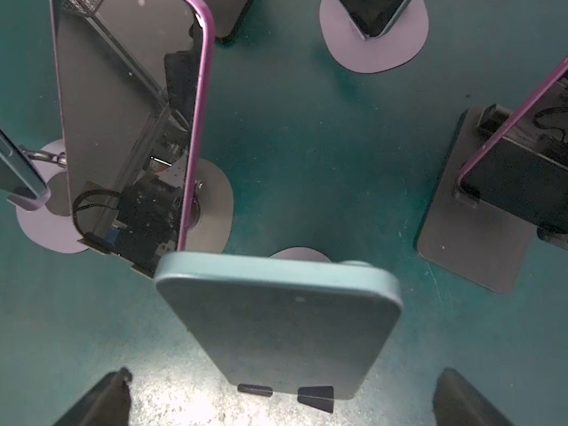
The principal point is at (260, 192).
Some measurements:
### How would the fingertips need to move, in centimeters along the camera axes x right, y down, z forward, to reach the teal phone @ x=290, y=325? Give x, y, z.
(0.4, -1.0, 1.7)

